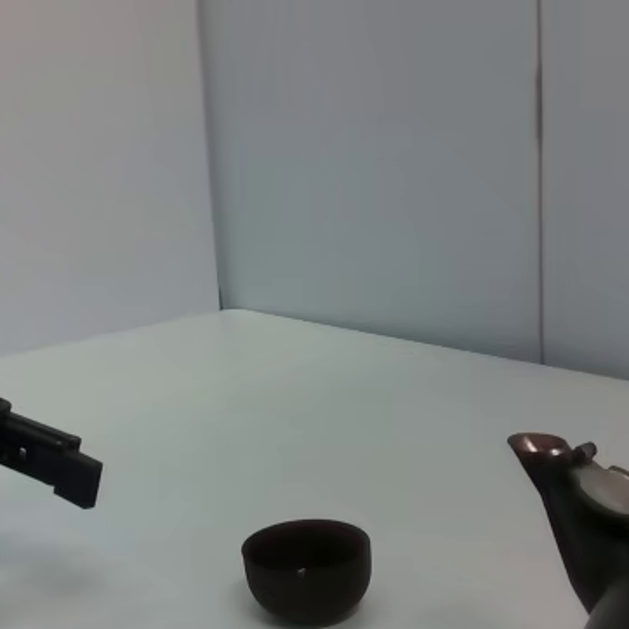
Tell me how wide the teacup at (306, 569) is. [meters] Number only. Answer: 0.049
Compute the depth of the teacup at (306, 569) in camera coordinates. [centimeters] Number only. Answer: 43.1
